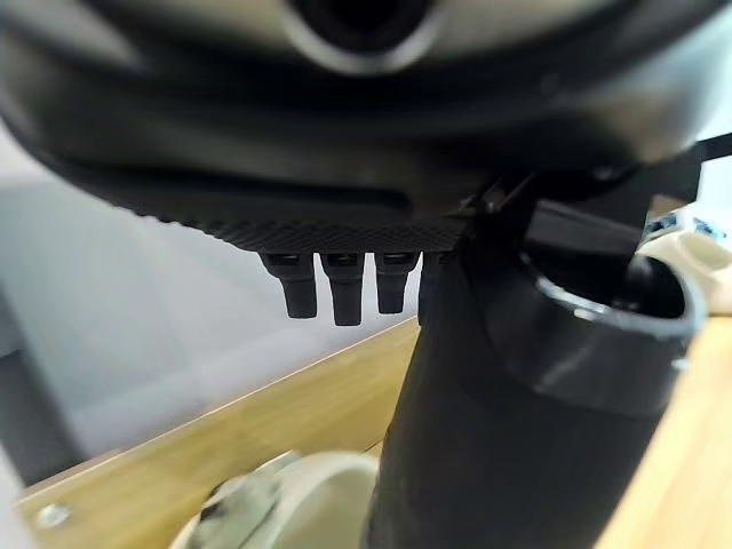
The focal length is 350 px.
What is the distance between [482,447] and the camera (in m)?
0.062

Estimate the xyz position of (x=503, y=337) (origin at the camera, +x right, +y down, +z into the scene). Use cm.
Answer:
(2.0, 0.8, 5.5)

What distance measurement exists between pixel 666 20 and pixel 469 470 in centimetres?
7.2

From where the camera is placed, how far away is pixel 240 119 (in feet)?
0.152

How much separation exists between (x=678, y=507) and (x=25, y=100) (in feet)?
0.808

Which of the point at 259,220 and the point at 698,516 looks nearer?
the point at 259,220

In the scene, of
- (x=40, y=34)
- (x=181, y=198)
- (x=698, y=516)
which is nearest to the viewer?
(x=40, y=34)

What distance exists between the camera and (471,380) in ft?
0.197

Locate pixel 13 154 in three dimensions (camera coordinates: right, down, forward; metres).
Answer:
(-0.176, -0.065, 0.161)

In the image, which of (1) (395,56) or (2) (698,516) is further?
(2) (698,516)

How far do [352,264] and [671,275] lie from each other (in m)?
0.092

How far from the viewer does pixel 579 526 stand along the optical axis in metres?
0.064

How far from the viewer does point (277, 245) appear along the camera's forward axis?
82 mm

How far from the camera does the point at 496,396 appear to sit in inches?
2.28

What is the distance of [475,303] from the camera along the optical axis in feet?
0.193

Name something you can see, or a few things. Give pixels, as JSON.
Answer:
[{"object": "slipper", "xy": [310, 498]}]

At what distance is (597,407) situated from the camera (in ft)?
0.175

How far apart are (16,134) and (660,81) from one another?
0.089 m
